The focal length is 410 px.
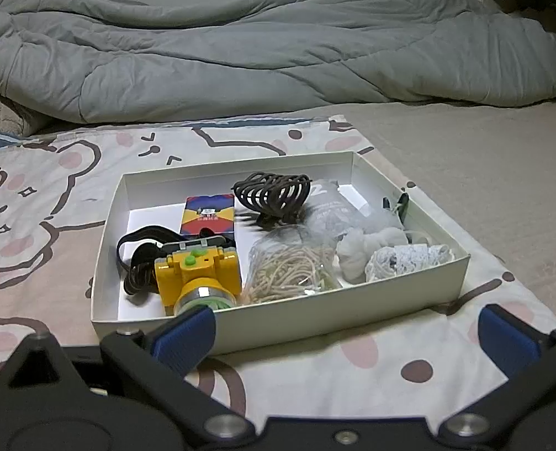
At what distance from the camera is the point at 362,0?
1.136 metres

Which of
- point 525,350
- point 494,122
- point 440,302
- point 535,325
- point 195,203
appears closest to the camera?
point 525,350

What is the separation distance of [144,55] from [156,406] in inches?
38.43

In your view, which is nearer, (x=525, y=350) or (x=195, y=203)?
(x=525, y=350)

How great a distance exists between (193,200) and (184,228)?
0.213 ft

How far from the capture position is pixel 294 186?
17.75 inches

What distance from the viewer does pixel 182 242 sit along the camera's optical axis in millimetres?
351

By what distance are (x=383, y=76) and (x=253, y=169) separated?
57.3 centimetres

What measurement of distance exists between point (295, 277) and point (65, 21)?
975 millimetres

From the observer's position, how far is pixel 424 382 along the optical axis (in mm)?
271

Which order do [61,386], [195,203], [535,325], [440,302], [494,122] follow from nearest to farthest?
[61,386] < [535,325] < [440,302] < [195,203] < [494,122]

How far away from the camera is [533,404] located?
0.055 m

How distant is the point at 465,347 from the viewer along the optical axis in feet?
0.970

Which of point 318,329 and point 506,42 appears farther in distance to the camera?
point 506,42

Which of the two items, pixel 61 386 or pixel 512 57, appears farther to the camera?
pixel 512 57

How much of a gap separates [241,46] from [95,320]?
2.637ft

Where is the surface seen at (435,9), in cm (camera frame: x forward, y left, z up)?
(115.9, -50.2, 72.3)

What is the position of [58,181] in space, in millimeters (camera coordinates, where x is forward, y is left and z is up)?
(573, 345, 62)

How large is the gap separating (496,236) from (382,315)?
9.46 inches

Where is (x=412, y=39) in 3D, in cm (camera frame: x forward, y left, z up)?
(98.9, -35.1, 50.5)

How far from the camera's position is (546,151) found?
0.718 metres

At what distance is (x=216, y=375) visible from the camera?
294 millimetres

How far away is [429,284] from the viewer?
330 mm
